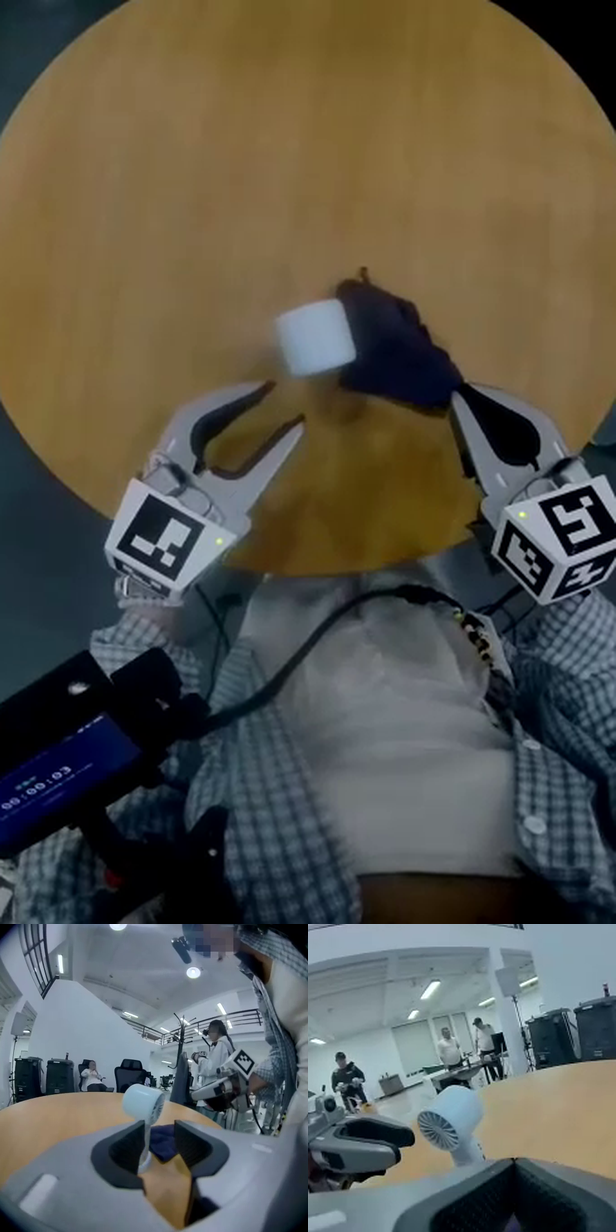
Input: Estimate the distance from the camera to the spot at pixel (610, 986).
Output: Approximately 1.40 metres
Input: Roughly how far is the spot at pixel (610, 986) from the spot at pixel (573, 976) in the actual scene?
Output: Approximately 0.45 metres
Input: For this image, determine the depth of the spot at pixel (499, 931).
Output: Approximately 1.98 metres
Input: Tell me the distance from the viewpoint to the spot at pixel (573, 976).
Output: Approximately 1.71 metres
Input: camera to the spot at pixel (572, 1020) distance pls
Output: Approximately 1.85 metres
